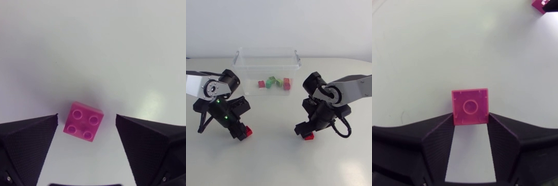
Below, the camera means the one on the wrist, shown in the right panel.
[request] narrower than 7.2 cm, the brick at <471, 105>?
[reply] yes
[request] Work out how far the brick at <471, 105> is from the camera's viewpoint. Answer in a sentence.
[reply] Its depth is about 10.5 cm.
